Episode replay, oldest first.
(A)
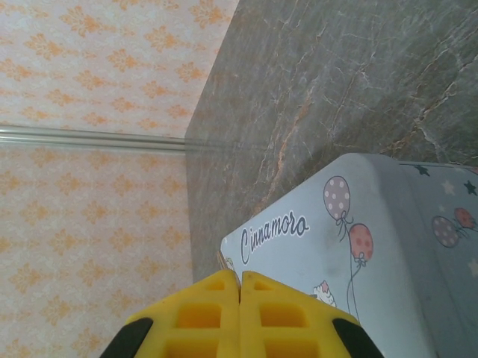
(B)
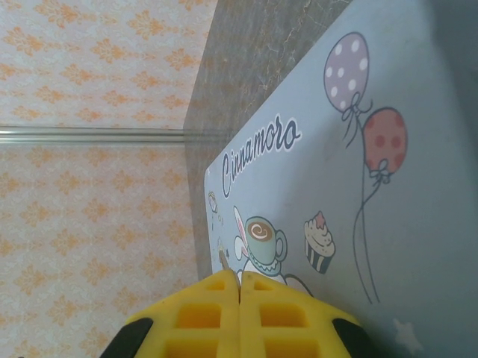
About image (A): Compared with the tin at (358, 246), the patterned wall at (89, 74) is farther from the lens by 46 centimeters.
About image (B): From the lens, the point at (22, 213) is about 64 centimeters away.
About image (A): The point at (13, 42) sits 48 centimeters from the camera.
